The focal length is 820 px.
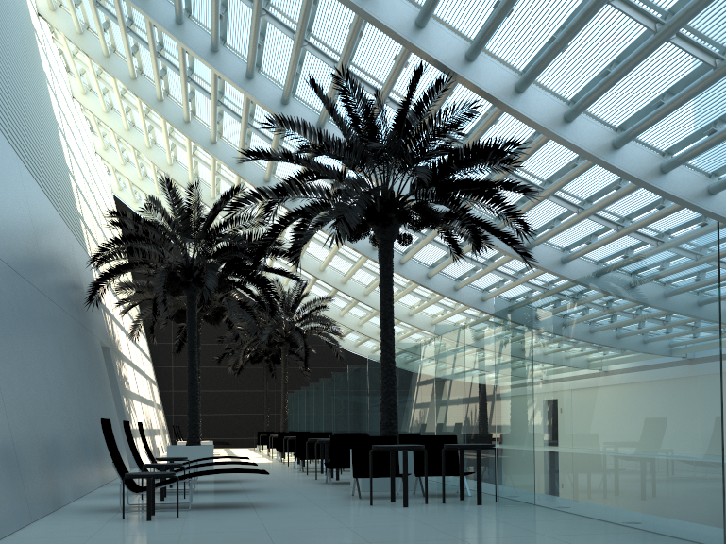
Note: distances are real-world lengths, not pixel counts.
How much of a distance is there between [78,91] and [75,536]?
26.5 m

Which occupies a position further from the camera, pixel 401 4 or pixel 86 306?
pixel 86 306

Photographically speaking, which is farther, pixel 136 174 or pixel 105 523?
pixel 136 174

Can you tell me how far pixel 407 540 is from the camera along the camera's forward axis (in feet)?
23.0

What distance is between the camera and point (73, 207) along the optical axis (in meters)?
21.7

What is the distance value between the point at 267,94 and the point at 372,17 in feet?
20.6

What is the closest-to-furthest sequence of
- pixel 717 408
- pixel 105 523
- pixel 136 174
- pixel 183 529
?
1. pixel 717 408
2. pixel 183 529
3. pixel 105 523
4. pixel 136 174

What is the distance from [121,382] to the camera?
899 inches

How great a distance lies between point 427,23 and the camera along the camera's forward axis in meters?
13.9

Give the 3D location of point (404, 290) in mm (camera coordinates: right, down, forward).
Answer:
(1456, 670, 29034)

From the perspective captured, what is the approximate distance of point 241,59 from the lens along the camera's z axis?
19.8 m

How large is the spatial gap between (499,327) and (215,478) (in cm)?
840

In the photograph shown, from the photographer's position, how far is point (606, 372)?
844 cm

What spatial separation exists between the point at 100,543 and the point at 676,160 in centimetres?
1103

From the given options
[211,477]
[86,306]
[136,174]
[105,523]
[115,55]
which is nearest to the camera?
[105,523]

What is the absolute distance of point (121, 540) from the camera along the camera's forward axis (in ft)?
23.7

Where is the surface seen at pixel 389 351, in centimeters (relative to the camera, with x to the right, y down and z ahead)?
(43, 131, 1350)

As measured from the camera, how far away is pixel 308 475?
17024 mm

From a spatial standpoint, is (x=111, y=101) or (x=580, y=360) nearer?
(x=580, y=360)

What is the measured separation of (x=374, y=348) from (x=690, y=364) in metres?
36.6

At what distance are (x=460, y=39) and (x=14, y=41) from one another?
31.8 ft

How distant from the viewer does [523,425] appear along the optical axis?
1022 centimetres

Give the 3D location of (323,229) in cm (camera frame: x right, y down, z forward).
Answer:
(-121, -123, 2575)
